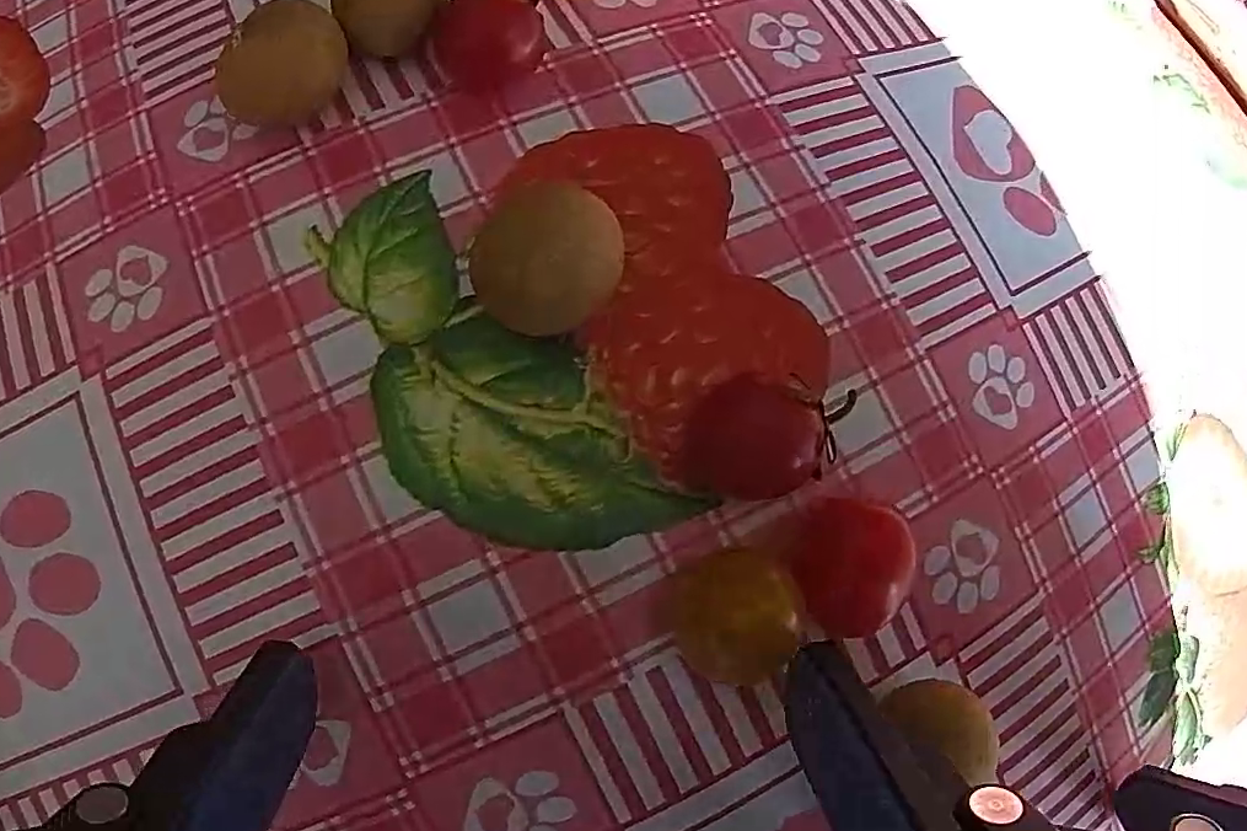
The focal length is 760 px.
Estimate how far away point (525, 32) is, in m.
0.13
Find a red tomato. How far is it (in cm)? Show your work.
Pixel: (757, 438)
Endpoints: (683, 429), (825, 446)
Apparent span = √((825 - 683)² + (446 - 429)²) = 143 px
True span ≈ 2.4 cm
Depth = focal length · true span / apparent span = 760 · 2.4 / 143 = 12.8 cm
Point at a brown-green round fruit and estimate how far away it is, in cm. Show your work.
Pixel: (544, 257)
Endpoints: (502, 324), (592, 194)
Apparent span = √((592 - 502)² + (324 - 194)²) = 158 px
True span ≈ 2.6 cm
Depth = focal length · true span / apparent span = 760 · 2.6 / 158 = 12.5 cm
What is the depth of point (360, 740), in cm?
12.0
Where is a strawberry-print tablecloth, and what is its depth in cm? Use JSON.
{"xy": [49, 298], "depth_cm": 13.0}
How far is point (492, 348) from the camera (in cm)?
13.4
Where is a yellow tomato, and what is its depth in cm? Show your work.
Pixel: (737, 614)
Endpoints: (680, 653), (792, 581)
Apparent span = √((792 - 680)² + (653 - 581)²) = 133 px
True span ≈ 2.1 cm
Depth = focal length · true span / apparent span = 760 · 2.1 / 133 = 12.0 cm
